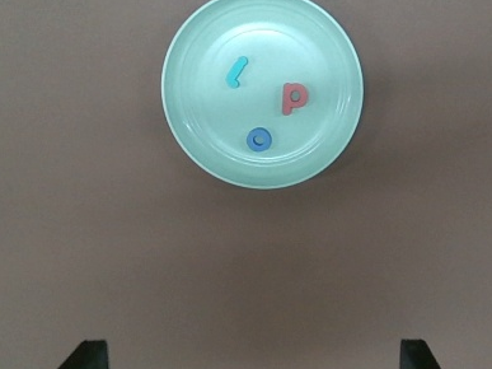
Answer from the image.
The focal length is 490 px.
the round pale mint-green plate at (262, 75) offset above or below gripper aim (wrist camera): 12.1 cm up.
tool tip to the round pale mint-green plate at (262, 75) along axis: 34.4 cm.
